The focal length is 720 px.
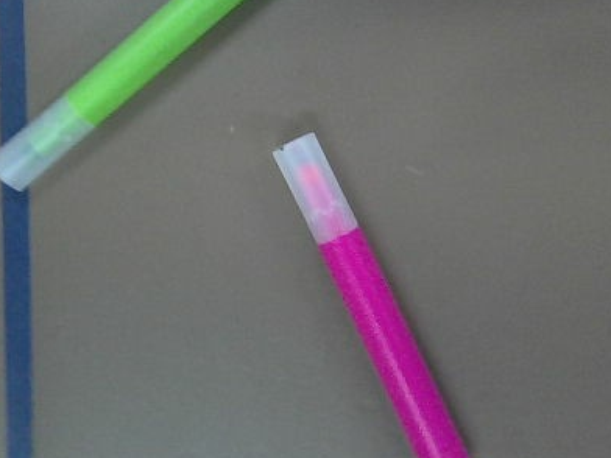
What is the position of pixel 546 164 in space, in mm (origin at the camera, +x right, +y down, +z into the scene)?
(80, -22, 249)

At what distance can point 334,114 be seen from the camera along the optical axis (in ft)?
0.81

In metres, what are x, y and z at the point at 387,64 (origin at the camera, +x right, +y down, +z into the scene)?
(0.027, -0.055, 0.247)

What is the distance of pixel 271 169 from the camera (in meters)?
0.25

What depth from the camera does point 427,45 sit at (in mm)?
247

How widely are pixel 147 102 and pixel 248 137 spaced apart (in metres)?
0.04

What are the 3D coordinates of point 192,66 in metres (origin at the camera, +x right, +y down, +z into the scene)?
(-0.039, -0.056, 0.248)

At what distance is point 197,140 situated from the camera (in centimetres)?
24.9

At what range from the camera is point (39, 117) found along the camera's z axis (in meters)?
0.24

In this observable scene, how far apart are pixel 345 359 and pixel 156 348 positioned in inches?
2.61

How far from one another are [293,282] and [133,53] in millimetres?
94

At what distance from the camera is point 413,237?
25.0 cm

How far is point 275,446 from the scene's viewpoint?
0.835 feet

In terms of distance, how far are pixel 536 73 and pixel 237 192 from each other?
10.7cm

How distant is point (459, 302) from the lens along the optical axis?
0.25 m

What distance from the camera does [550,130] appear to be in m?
0.25

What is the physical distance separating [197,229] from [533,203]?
11.4cm
